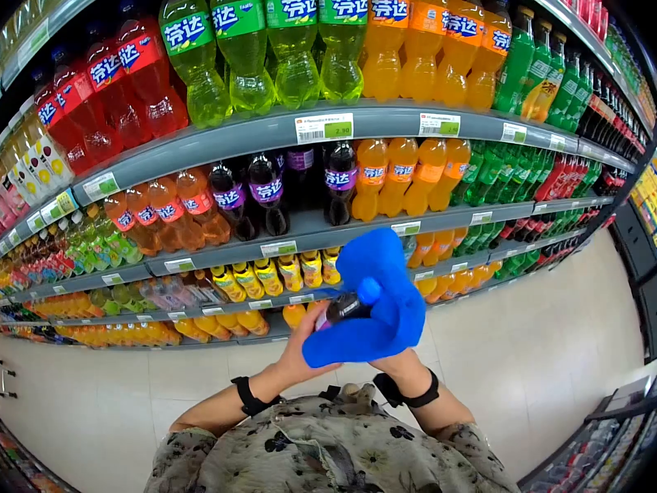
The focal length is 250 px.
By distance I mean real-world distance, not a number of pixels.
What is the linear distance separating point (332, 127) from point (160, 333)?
1.132 meters

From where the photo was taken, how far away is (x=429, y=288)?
3.513 ft

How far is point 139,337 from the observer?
930 millimetres

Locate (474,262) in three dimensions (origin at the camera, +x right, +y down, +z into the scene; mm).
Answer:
(643, 64, 979)

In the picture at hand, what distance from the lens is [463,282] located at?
3.589ft

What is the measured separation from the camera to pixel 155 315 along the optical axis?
0.806 m

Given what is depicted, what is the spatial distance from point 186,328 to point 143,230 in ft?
2.168

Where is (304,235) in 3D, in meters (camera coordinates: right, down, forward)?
(-0.054, -0.024, 0.564)

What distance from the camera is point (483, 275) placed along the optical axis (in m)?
1.071

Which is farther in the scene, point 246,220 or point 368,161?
point 246,220

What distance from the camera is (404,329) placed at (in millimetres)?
246

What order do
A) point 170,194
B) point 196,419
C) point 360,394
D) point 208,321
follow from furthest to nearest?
1. point 208,321
2. point 360,394
3. point 170,194
4. point 196,419

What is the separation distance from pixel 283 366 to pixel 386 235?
9.67 inches

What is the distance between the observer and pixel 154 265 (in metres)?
0.528

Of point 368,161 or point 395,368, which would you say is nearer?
point 395,368

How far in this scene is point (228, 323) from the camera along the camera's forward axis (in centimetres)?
98.3

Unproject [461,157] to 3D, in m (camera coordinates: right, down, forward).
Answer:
(0.282, -0.187, 0.458)

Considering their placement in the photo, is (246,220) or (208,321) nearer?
(246,220)

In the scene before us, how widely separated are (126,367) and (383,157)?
1743mm

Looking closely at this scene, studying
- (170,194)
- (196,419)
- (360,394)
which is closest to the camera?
(196,419)

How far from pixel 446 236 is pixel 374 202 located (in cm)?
36.5

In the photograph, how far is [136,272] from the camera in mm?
524

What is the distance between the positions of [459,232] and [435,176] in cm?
37.0
